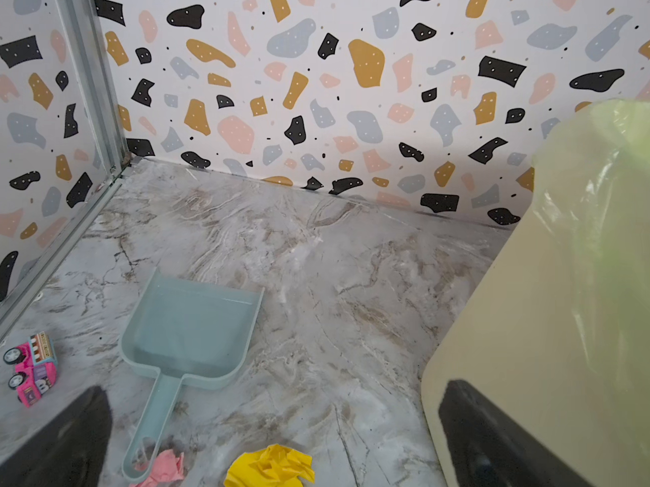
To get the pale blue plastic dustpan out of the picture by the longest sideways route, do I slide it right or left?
right
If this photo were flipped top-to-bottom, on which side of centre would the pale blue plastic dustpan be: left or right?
left
